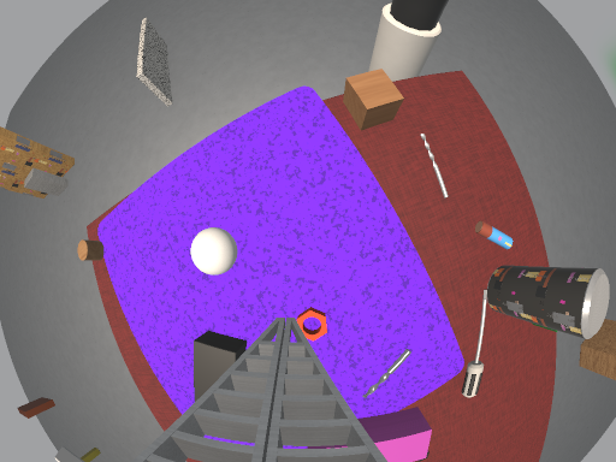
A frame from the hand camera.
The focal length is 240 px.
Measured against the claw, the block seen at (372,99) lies right.
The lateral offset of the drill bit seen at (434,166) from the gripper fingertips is 14.3 centimeters to the right.
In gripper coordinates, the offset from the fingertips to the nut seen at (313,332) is 1.7 centimeters to the right, 6.3 centimeters down and 7.5 centimeters forward.
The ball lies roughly 9.7 centimeters from the fingertips.
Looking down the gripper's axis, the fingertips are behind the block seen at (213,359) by 4.9 centimeters.
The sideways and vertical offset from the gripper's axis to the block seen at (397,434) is 9.8 centimeters to the right and 15.5 centimeters down.
